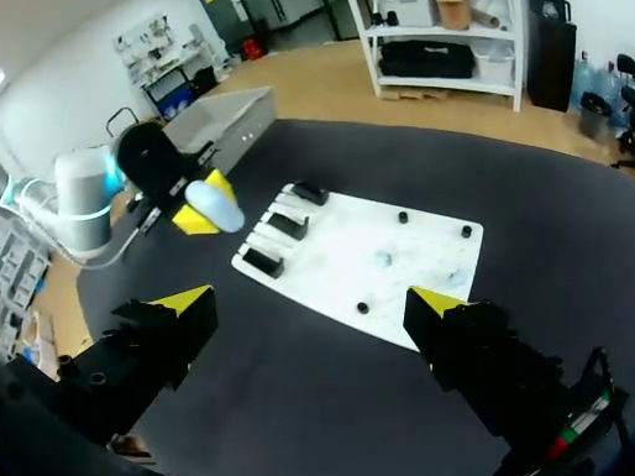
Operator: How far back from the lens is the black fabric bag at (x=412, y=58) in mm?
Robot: 1691 millimeters
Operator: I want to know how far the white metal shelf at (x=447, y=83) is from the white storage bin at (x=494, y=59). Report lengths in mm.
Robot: 424 millimeters
